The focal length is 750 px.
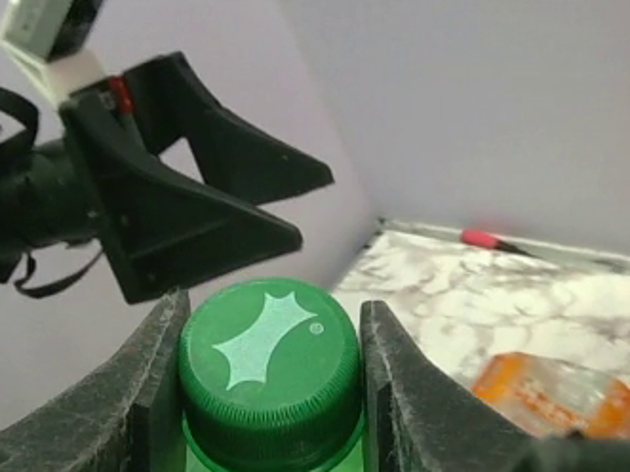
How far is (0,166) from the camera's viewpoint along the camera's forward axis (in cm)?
39.4

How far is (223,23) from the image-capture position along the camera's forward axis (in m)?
0.889

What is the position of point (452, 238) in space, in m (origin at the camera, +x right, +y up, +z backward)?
(0.185, -0.004, -1.012)

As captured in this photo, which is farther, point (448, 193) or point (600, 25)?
point (448, 193)

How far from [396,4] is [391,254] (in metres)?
0.353

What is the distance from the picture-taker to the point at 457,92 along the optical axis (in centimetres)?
86.6

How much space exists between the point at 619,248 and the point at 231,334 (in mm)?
837

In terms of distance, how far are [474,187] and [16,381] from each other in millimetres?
587

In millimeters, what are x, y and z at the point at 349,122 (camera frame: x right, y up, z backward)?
(47, 157, -1030)

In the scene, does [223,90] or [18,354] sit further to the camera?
[223,90]

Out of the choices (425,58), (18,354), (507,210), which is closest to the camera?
(18,354)

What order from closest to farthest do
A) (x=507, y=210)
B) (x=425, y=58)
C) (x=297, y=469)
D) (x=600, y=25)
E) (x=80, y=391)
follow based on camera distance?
(x=80, y=391)
(x=297, y=469)
(x=600, y=25)
(x=425, y=58)
(x=507, y=210)

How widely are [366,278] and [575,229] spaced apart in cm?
28.0

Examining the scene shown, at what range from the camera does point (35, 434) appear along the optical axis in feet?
0.280

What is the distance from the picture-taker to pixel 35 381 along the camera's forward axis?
0.786 meters

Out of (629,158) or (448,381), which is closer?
(448,381)

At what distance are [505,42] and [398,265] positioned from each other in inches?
13.73

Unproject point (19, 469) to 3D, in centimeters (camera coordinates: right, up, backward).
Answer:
(-2.8, -2.2, -7.2)

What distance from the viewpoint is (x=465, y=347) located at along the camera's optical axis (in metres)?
0.856

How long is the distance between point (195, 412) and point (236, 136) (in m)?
0.331

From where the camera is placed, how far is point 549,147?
2.746 ft

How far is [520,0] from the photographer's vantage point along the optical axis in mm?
729

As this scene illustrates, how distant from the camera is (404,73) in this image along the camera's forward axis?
2.945 ft
